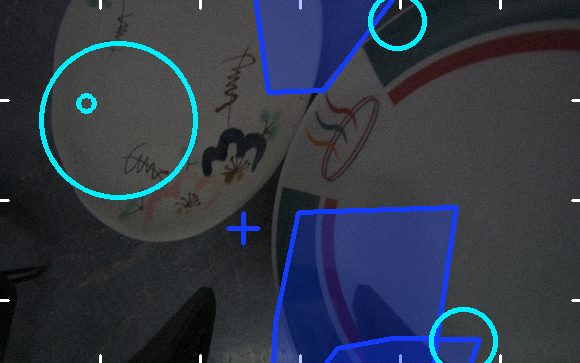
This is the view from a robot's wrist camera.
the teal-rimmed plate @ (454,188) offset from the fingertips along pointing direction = 1.9 centimeters
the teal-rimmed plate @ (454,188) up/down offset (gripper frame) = 4.3 centimeters up
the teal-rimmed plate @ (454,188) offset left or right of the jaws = 8.0 centimeters to the right
